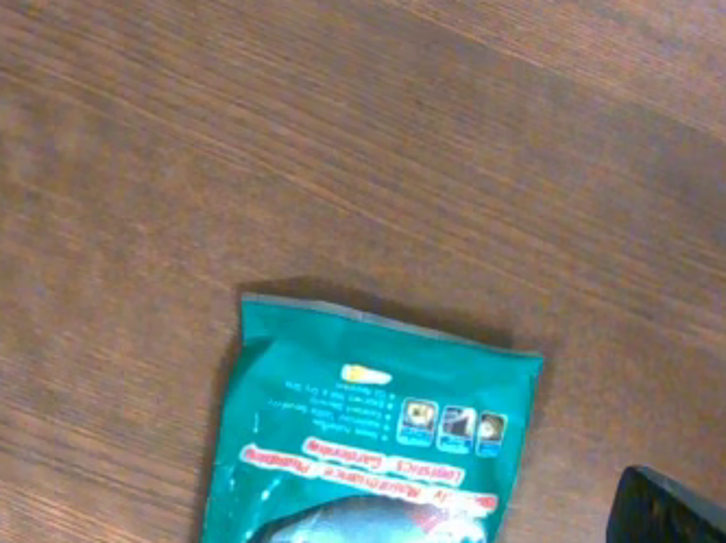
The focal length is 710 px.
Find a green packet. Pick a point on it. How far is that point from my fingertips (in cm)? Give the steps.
Where the fingertips would meet: pixel (259, 513), depth ≈ 9.5 cm
Green packet: pixel (378, 406), depth ≈ 31.3 cm
Ahead = object depth − fingertip depth = 31.3 − 9.5 = 21.8 cm
Right of the fingertips ≈ 5.0 cm
Down from the fingertips ≈ 3.0 cm
Distance = √(ahead² + right² + down²) = √(21.8² + 5.0² + 3.0²) = 22.6 cm
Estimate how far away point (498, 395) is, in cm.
31.7
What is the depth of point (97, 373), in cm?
33.2
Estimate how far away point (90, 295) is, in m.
0.335
